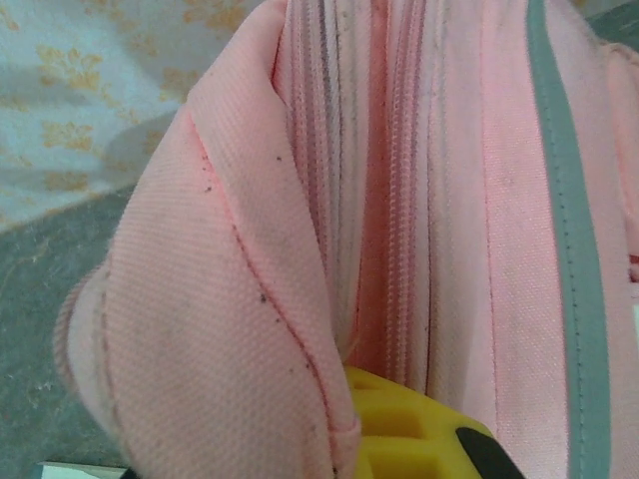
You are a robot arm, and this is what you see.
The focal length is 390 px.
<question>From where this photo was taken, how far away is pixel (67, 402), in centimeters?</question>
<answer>42.7 cm.</answer>
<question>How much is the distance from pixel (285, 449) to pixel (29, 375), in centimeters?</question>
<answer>54.2 cm.</answer>
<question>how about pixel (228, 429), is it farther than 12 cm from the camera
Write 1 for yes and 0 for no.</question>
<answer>0</answer>
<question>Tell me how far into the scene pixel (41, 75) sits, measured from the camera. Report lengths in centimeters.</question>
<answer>32.8 cm.</answer>
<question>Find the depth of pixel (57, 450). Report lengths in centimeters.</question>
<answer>41.4 cm.</answer>
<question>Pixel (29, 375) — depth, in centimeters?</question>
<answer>45.3 cm.</answer>
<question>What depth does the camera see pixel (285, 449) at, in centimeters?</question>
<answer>5.2 cm.</answer>
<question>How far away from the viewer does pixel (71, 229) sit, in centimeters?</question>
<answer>49.8 cm.</answer>
